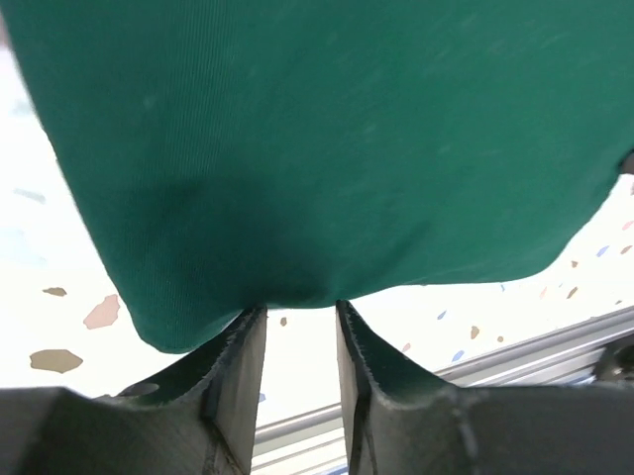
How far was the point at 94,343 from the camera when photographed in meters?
0.18

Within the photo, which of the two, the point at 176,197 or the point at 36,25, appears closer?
the point at 36,25

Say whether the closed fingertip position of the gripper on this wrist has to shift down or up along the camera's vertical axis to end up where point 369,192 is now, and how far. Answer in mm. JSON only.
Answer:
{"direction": "up", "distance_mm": 44}

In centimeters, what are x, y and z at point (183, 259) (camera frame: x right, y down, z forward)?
(-5.1, 0.7, 14.0)

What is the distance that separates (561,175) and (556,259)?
116mm

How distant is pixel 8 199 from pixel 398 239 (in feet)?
0.51

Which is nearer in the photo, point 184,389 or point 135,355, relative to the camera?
point 184,389

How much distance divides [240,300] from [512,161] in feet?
0.45

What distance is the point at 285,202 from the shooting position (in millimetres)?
146

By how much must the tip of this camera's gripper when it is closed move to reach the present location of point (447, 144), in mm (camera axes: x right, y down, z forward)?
(60, -64, 12)

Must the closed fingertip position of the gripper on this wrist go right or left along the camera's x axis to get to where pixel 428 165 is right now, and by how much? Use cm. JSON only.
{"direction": "right", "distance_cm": 5.2}

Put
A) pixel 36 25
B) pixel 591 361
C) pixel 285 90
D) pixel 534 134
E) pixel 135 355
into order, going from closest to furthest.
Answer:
pixel 36 25, pixel 285 90, pixel 534 134, pixel 135 355, pixel 591 361

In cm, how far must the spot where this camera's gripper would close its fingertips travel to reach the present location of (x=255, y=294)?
2.4

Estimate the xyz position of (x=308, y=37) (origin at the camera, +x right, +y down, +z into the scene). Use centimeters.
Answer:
(-0.4, -6.0, 11.2)

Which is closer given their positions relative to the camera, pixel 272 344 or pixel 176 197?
pixel 176 197

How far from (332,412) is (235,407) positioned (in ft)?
0.74

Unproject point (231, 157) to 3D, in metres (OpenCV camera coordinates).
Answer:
(-0.030, -0.027, 0.128)

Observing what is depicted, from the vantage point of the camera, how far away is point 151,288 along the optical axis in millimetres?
141

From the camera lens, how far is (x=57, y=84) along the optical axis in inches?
4.01

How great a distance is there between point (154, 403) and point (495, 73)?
15.6cm

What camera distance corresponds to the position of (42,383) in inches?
7.27

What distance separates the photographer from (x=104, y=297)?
0.568 feet

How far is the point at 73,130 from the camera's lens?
11.0 cm

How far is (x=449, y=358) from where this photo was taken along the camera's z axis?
0.31 metres

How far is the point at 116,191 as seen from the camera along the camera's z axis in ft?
0.40

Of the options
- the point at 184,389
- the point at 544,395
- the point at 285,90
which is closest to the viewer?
the point at 544,395

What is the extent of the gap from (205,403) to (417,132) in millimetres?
125
